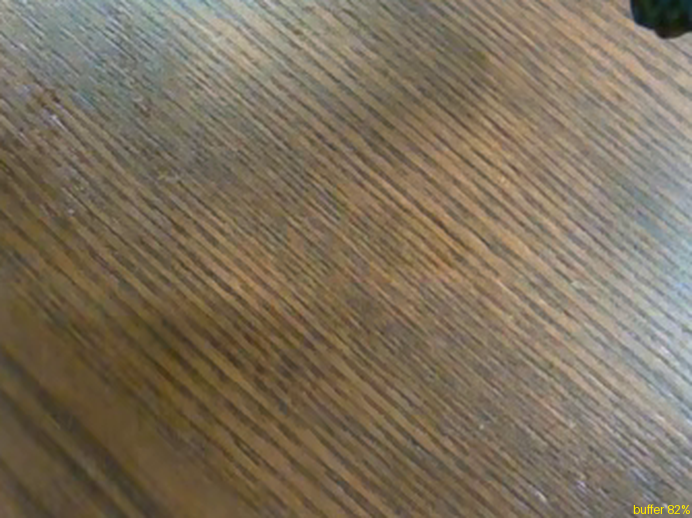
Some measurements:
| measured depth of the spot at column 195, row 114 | 0.112 metres |
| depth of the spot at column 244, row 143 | 0.112 metres |
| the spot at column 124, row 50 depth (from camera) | 0.113 metres |
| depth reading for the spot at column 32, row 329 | 0.103 metres |
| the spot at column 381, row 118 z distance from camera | 0.115 metres |
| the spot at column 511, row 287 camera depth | 0.112 metres |
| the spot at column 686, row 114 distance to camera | 0.121 metres |
